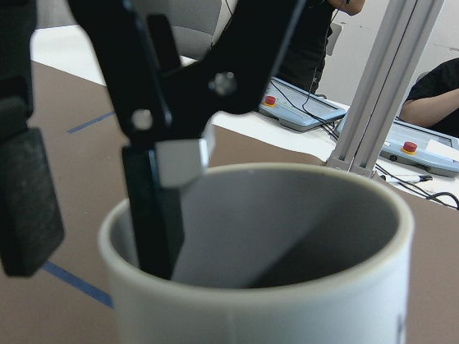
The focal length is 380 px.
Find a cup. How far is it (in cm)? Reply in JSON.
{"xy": [294, 255], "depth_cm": 14.7}
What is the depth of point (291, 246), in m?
0.146
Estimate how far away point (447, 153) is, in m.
0.939
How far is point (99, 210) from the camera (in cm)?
43.1
